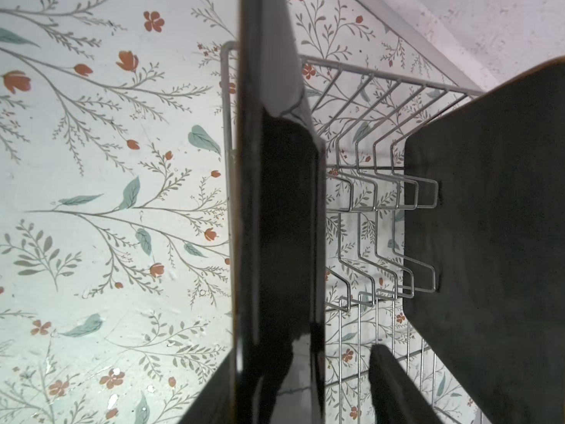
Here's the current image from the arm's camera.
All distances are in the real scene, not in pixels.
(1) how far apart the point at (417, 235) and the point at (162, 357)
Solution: 28.2 centimetres
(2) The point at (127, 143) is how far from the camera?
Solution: 23.9 centimetres
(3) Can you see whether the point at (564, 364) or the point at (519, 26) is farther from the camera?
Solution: the point at (519, 26)
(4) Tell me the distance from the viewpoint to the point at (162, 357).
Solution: 25.6 centimetres
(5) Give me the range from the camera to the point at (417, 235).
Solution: 27.4 centimetres
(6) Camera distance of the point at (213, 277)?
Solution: 26.6 centimetres
